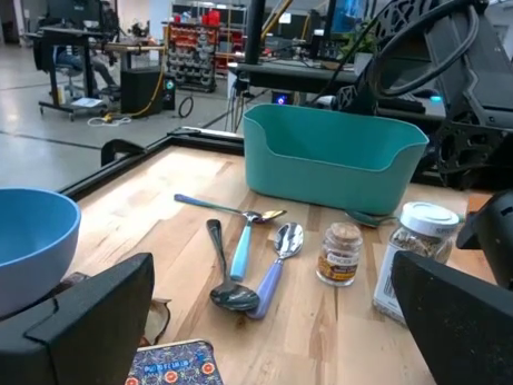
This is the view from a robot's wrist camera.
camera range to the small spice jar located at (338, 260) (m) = 0.359
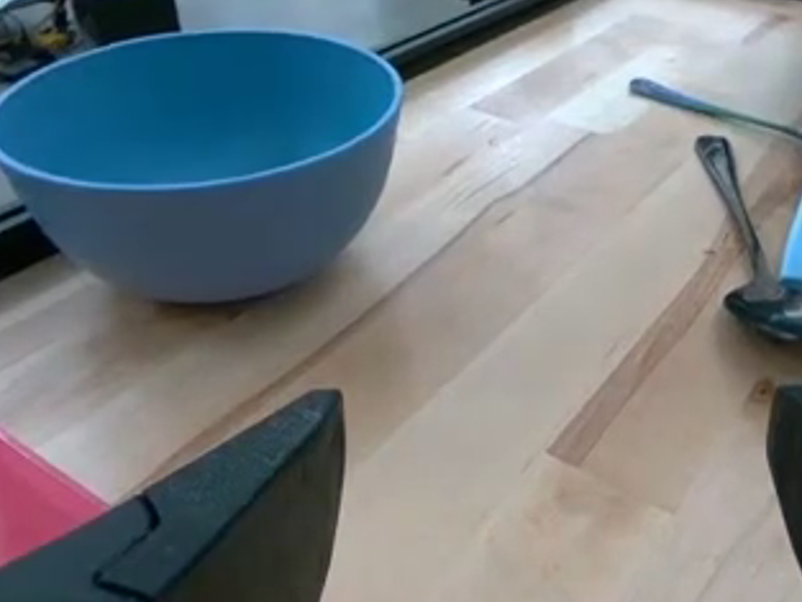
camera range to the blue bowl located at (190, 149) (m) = 0.372
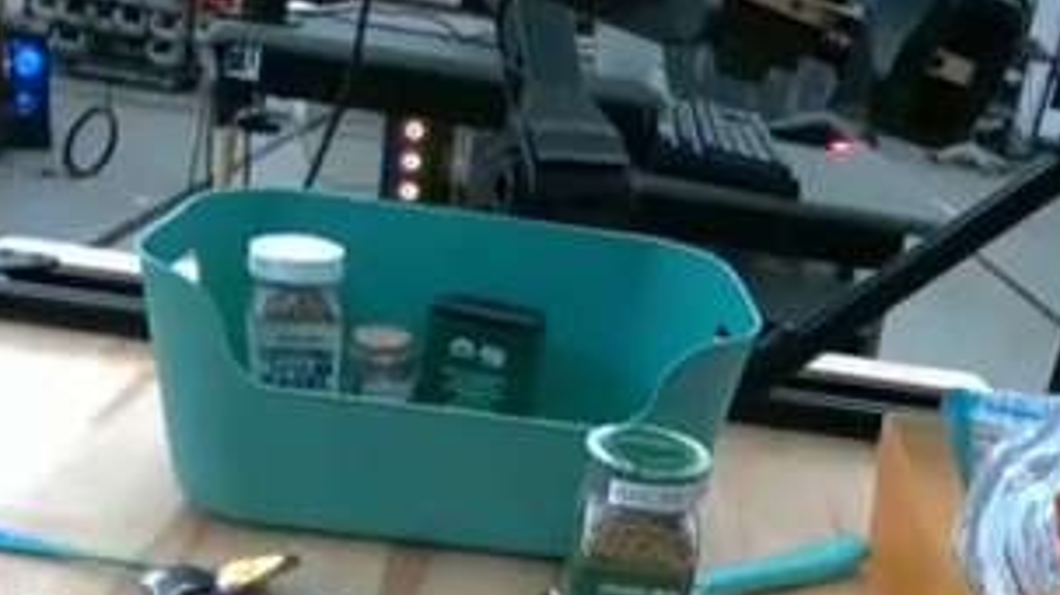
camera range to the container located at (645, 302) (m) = 0.642
